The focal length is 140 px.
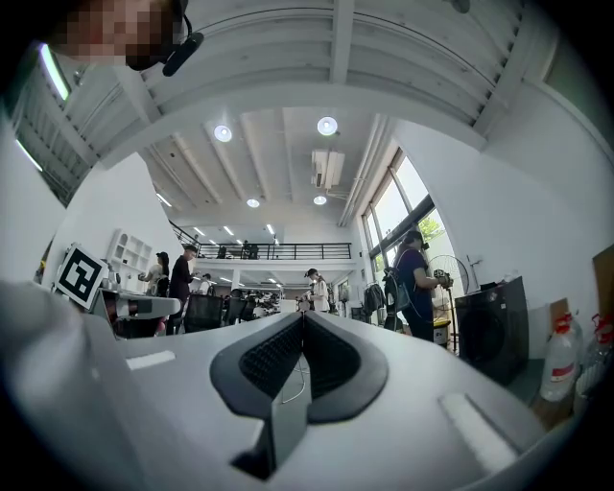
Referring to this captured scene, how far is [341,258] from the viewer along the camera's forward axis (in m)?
6.123

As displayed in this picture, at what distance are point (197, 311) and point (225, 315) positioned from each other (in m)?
0.677

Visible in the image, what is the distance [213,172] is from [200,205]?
2737 millimetres

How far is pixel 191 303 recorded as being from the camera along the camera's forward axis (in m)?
1.564

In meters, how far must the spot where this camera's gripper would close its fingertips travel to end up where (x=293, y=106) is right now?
1.470

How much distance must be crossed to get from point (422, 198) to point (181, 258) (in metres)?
4.752

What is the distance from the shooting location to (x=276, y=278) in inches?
261.32

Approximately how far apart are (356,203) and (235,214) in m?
5.677

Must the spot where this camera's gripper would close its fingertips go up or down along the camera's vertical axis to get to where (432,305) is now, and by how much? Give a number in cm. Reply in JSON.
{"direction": "down", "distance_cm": 53.1}

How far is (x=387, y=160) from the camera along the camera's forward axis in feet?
11.385

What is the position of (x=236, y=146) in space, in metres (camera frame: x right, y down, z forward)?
(-2.492, -3.450, 4.558)

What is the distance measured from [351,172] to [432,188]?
11.697ft

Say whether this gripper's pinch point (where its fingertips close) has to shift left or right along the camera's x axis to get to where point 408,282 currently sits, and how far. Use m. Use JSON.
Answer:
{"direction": "right", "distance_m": 0.936}

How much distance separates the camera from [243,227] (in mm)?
6869

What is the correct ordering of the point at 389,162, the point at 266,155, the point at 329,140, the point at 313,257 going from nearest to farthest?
the point at 389,162 < the point at 329,140 < the point at 266,155 < the point at 313,257

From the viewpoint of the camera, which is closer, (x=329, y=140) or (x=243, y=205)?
(x=329, y=140)

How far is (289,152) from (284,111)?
4.766 feet

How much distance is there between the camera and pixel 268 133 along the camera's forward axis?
4188 millimetres

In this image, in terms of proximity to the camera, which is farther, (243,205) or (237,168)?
(243,205)

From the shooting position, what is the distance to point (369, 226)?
523.4cm

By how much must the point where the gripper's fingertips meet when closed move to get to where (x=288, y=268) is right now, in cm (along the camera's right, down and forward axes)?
(-64.8, 120.6, 590.9)

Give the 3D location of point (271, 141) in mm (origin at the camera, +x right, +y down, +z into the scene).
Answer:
(-1145, -3425, 4456)

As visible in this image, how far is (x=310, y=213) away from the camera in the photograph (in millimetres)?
6991

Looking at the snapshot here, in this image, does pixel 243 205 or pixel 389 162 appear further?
pixel 243 205

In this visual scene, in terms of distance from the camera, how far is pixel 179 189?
5.741m

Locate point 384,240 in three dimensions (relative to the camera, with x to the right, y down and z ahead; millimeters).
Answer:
(2407, 31, 4014)

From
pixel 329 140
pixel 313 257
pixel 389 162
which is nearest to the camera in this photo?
pixel 389 162
